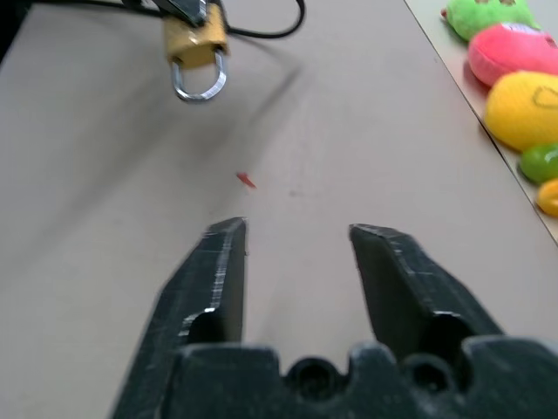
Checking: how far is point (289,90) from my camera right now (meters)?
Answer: 0.301
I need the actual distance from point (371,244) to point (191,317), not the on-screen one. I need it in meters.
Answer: 0.046
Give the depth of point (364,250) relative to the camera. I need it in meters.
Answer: 0.089
